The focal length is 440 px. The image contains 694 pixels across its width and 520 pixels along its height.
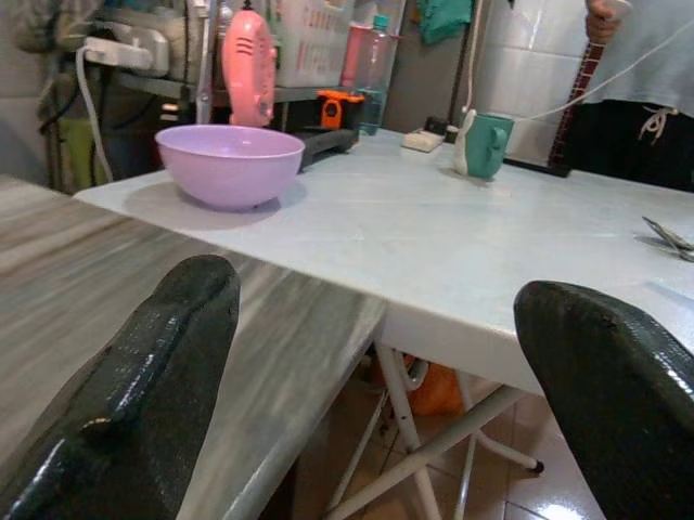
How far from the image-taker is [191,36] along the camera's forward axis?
55.7cm

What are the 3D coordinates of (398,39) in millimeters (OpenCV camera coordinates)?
(114, -558, 1126)

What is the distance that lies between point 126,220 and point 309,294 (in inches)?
7.53

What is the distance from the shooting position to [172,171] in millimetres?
419

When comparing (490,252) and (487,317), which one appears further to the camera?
(490,252)

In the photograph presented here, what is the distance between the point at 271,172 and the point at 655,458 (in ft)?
1.288

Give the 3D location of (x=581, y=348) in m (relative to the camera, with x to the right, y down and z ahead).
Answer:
(0.040, 0.017, 0.077)

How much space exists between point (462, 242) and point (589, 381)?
0.382 m

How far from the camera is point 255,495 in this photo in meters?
0.170

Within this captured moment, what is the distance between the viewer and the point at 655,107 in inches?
43.37

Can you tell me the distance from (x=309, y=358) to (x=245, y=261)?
12.7cm

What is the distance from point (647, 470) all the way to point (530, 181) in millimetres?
768

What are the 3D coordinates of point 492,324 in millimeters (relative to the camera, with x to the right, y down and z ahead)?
(98, 49, 309)

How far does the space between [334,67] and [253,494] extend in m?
0.866

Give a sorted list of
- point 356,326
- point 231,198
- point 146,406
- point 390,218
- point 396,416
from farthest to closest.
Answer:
point 396,416, point 390,218, point 231,198, point 356,326, point 146,406

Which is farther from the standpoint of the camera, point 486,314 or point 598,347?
point 486,314

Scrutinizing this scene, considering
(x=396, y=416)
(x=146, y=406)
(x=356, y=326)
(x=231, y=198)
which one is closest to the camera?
(x=146, y=406)

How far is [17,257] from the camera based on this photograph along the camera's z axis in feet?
0.988

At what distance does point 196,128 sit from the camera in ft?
1.591

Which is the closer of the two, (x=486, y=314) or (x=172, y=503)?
(x=172, y=503)

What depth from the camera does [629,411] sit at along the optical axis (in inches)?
2.58

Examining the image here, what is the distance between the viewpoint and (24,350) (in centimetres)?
22.1

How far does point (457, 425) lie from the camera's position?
583 millimetres
